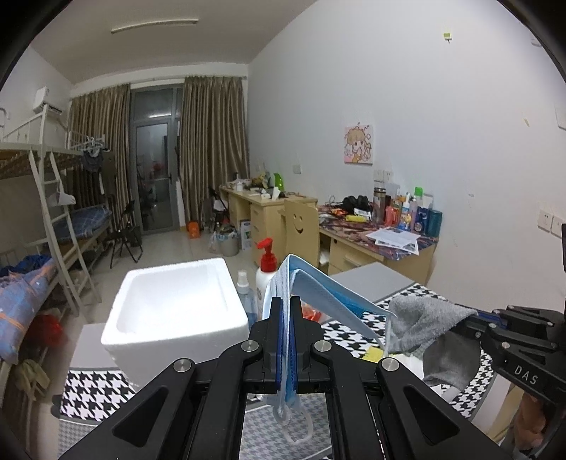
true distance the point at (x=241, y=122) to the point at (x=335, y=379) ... 13 ft
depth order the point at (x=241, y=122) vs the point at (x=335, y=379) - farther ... The point at (x=241, y=122)
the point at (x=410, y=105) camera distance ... 3 ft
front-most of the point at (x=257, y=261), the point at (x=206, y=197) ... The point at (x=257, y=261)
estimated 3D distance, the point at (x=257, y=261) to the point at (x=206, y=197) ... 6 ft
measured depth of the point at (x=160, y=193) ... 11 ft
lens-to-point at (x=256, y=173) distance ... 11 ft
